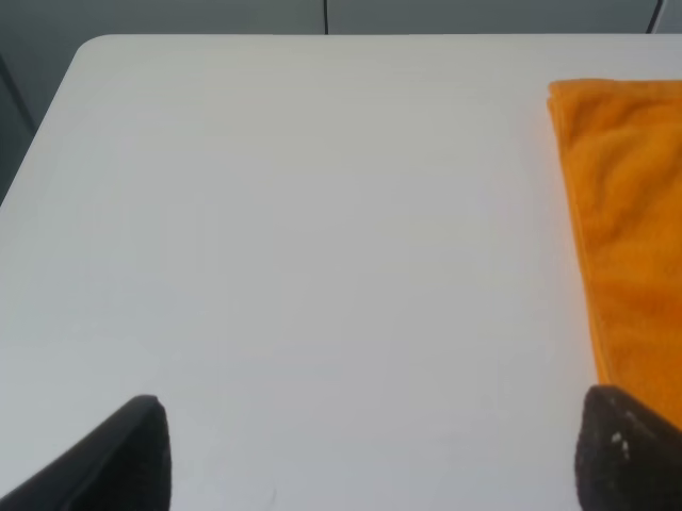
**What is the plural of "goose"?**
Geese

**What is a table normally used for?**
It provides a flat surface for placing or working on things.

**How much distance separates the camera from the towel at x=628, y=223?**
47.7 cm

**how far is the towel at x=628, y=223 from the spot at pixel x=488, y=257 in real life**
10.4 cm

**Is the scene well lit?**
Yes, the lighting is even and the tabletop is clearly visible.

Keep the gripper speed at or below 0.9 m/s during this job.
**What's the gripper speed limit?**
0.9 m/s

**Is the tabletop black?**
No, it's white.

